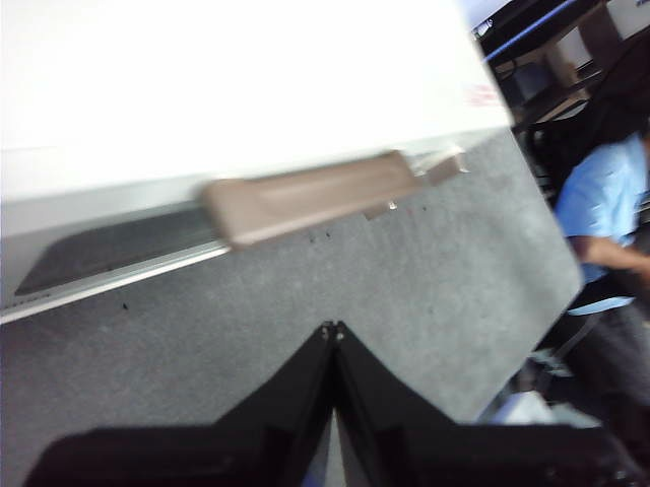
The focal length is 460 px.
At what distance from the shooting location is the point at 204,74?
169 millimetres

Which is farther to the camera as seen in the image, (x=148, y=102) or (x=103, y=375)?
(x=103, y=375)

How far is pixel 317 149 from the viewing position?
0.197 meters

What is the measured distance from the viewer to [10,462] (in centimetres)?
25.5

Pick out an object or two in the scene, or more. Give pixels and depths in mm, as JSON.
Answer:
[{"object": "person", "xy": [610, 203], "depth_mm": 1182}]

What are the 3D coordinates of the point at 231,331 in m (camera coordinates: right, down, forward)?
(-0.081, 0.070, 0.369)

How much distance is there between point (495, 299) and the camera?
2.130 ft

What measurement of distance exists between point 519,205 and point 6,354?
2.510 ft

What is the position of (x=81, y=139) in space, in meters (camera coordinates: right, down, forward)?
(-0.071, -0.030, 0.132)

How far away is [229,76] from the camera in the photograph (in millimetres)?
176

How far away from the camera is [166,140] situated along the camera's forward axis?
150 mm

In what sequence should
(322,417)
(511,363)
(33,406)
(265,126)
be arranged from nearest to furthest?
(322,417) < (265,126) < (33,406) < (511,363)

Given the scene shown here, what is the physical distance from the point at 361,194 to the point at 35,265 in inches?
5.53

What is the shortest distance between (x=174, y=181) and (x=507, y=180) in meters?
0.767

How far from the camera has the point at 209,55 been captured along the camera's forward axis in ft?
0.568

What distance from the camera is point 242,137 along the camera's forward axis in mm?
171

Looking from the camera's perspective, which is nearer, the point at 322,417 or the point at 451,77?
the point at 322,417

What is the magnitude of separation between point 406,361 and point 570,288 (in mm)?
485
